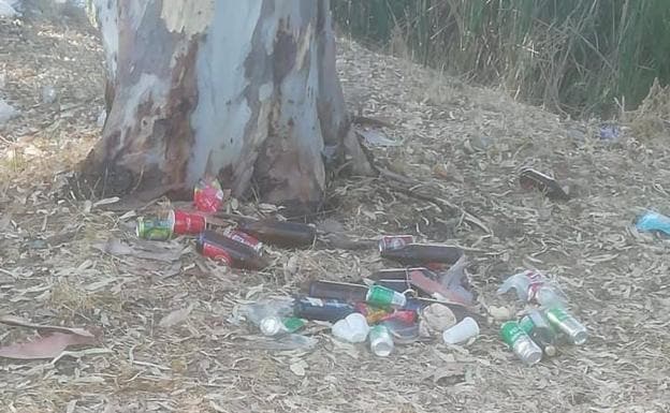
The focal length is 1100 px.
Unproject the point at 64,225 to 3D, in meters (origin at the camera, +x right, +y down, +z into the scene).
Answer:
(-0.95, 0.07, 3.85)

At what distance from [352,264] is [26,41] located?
3.14 m

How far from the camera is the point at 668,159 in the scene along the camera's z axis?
5223 mm

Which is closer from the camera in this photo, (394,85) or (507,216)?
(507,216)

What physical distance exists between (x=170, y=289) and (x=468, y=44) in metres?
3.53

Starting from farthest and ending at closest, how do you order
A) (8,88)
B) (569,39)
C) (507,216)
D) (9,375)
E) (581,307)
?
(569,39), (8,88), (507,216), (581,307), (9,375)

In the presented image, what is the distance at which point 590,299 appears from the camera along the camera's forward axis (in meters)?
3.72

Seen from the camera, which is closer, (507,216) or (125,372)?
(125,372)

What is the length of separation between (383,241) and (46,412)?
4.66 feet

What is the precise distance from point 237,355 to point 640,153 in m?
2.78

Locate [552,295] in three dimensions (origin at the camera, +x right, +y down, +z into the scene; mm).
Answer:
(720, 295, 3629)

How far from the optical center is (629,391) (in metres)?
3.20

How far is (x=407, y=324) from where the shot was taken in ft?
11.2

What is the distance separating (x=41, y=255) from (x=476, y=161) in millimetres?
2087

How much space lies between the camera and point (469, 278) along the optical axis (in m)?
3.80

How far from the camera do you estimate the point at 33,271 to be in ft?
11.7

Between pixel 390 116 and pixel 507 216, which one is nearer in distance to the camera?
pixel 507 216

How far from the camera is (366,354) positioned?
328 centimetres

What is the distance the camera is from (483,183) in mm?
4676

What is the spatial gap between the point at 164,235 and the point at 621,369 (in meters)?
1.57

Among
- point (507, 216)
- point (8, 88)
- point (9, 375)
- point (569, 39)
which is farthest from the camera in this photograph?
point (569, 39)

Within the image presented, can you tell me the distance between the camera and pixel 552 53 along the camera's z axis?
632 centimetres

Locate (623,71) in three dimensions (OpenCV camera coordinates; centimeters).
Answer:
(165, -78, 629)
